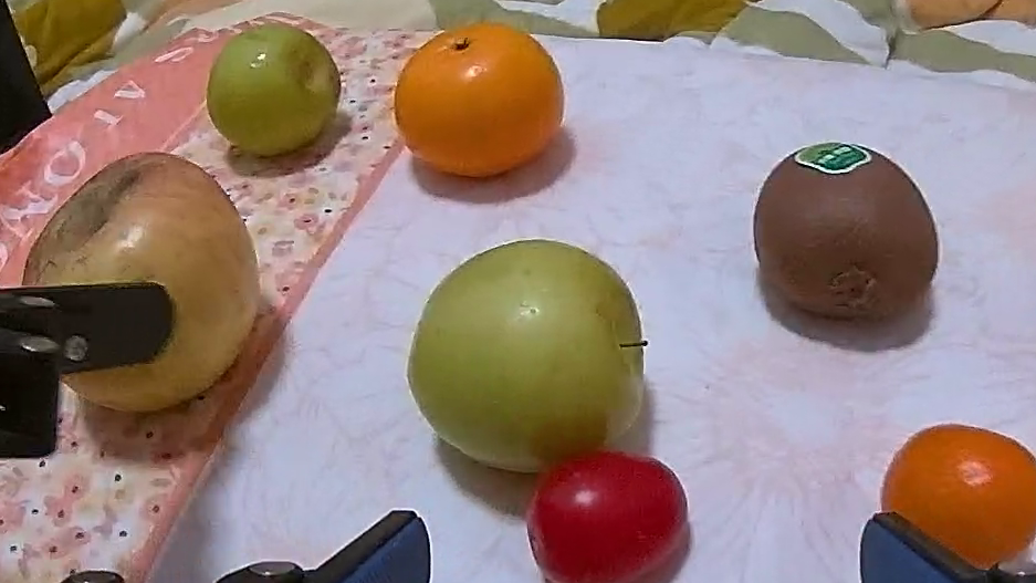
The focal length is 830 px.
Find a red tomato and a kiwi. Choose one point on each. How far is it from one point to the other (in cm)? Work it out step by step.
Red tomato: at (607, 518), depth ~ 16.7 cm
Kiwi: at (845, 233), depth ~ 21.4 cm
Difference across the image ~ 8.9 cm
Depth difference = 21.4 - 16.7 = 4.7 cm
Straight-line distance = sqrt(difference across the image**2 + depth difference**2) = sqrt(8.9**2 + 4.7**2) = 10.1 cm
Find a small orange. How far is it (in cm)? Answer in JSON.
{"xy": [966, 496], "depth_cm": 16.2}
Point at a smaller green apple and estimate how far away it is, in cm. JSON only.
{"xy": [272, 90], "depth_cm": 27.6}
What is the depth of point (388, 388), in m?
0.220
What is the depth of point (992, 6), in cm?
81.4
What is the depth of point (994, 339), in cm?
23.1
